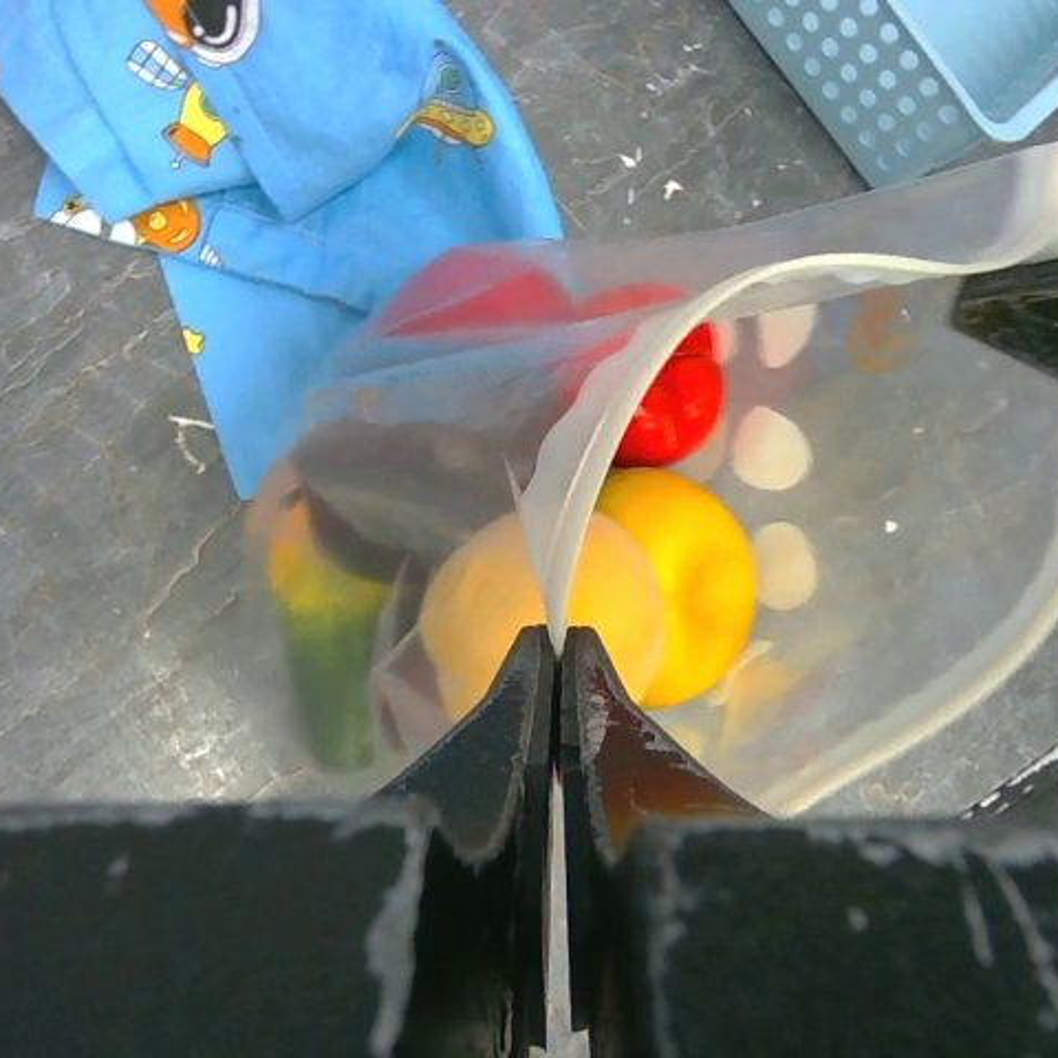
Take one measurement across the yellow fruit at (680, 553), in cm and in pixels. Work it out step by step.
Physical size ≈ 7.1 cm
Endpoints: (663, 471), (708, 689)
Apparent size = √((708 − 663)² + (689 − 471)²) = 223 px
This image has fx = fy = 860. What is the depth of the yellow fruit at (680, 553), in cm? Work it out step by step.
Distance from the camera = focal length × physical size ÷ apparent size = 860 × 7.1 ÷ 223 = 27.4 cm
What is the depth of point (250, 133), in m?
0.336
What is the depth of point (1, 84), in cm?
32.5
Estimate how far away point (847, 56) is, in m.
0.402
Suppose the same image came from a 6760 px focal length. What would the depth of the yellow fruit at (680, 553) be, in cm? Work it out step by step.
Distance from the camera = focal length × physical size ÷ apparent size = 6760 × 7.1 ÷ 223 = 215.2 cm
